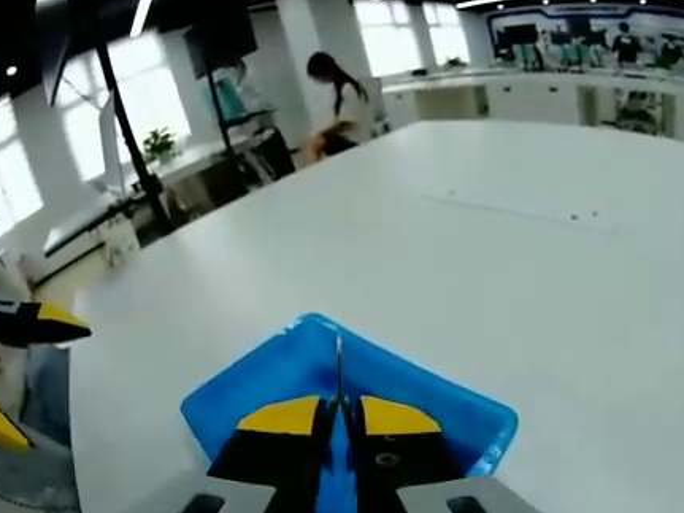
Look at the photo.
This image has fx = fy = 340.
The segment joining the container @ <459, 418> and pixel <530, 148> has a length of 65.6 centimetres.
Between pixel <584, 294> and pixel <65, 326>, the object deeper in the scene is pixel <584, 294>.
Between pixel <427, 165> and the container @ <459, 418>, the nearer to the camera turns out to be the container @ <459, 418>.
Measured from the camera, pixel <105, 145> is 71.4 centimetres away.
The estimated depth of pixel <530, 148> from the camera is 61.8 centimetres.
